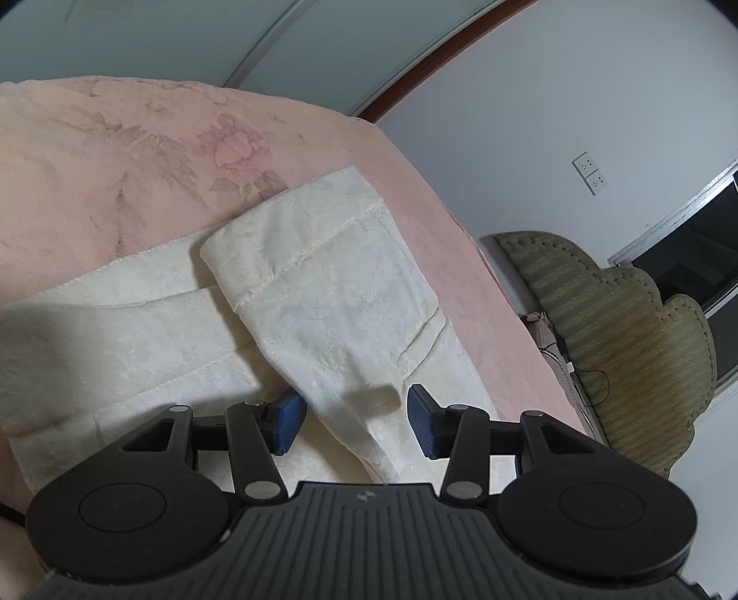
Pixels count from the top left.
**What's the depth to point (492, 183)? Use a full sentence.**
Measured from the camera, point (492, 183) is 1.33 m away.

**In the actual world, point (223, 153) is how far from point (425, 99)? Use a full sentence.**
A straight line from point (223, 153) to point (425, 99) would be 1.41 m long.

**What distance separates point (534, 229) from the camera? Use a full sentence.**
The camera sees point (534, 229) at a depth of 1.34 m.

